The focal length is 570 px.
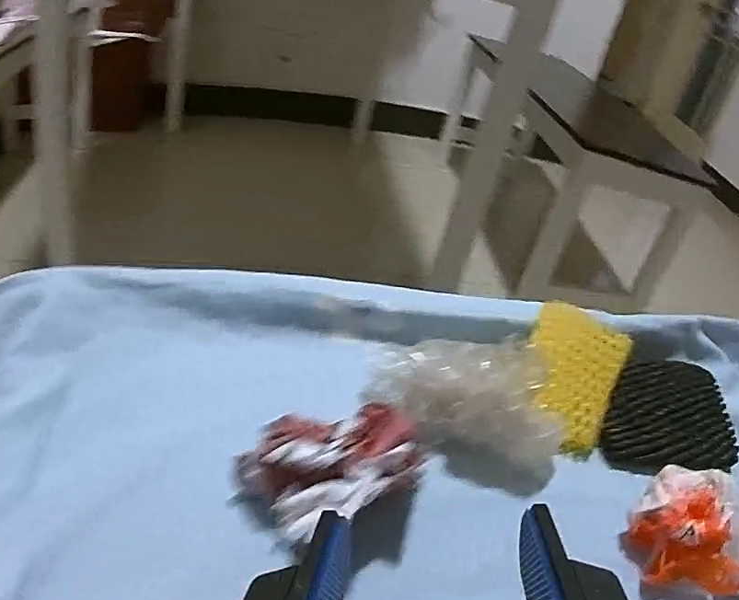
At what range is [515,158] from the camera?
1.847 metres

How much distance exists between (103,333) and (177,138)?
59.72 inches

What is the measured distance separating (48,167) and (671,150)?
1.109 m

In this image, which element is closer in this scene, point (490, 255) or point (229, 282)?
point (229, 282)

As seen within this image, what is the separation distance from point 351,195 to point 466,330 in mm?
1232

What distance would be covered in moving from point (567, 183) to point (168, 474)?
880mm

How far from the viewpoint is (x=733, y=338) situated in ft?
1.157

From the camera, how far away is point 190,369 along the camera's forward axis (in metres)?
0.278

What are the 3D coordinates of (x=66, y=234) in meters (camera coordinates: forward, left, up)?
(0.734, 0.438, 0.107)

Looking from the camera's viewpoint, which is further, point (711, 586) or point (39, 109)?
point (39, 109)

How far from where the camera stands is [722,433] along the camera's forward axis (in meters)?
0.283

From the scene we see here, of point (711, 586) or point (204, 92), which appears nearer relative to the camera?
point (711, 586)

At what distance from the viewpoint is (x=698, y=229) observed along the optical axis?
1.979m

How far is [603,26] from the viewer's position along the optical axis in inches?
68.60

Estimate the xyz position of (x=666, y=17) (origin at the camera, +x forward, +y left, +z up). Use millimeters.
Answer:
(2713, -1665, 1747)

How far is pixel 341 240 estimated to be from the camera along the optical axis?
1.331m

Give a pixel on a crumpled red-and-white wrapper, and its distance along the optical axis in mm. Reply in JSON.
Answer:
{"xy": [331, 463], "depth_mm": 214}

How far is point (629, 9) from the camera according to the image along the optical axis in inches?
108.13
